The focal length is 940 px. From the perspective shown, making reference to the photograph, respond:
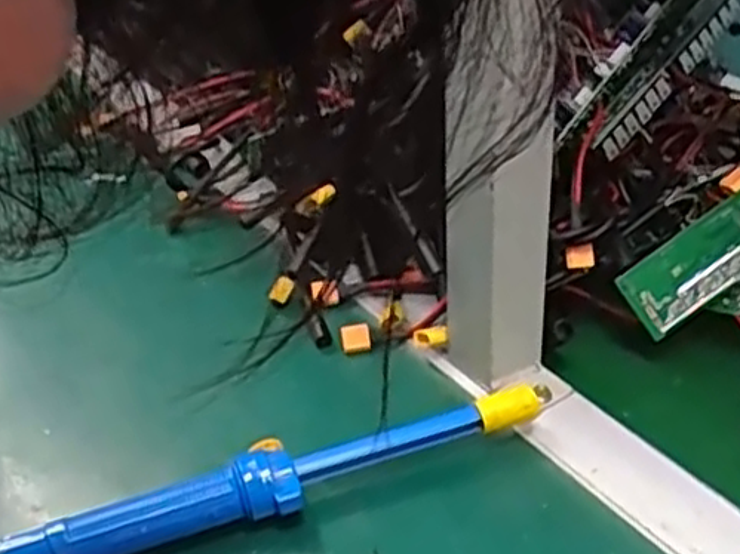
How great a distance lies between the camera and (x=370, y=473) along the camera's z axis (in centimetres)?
49.7

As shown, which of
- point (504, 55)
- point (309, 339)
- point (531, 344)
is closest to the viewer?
point (504, 55)

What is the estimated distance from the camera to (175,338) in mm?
605

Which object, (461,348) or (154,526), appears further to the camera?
(461,348)

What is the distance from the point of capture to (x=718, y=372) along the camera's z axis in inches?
22.32

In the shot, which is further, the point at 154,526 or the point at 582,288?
the point at 582,288

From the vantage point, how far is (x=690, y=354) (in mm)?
581

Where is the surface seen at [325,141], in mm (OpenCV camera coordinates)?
(-31, -95, 660)

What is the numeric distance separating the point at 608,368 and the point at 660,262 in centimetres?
7.4

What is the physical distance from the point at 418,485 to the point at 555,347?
14.3 cm

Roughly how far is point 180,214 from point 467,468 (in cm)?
35.8

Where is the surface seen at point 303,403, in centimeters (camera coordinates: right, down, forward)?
(-4.2, 8.0, 59.7)

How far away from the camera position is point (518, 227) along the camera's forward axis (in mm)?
509

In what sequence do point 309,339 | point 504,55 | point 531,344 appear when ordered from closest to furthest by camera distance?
point 504,55
point 531,344
point 309,339

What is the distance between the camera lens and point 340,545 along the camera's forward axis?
46.9 cm

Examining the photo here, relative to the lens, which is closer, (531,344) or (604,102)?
(531,344)

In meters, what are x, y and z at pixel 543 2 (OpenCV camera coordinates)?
(0.080, -0.127, 0.440)

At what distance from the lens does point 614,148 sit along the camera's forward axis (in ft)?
2.019

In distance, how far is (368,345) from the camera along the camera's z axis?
0.604 meters

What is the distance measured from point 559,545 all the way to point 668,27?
36.8 cm

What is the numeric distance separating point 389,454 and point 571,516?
0.098 m

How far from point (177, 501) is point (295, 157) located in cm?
28.3

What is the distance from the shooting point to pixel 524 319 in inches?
21.40
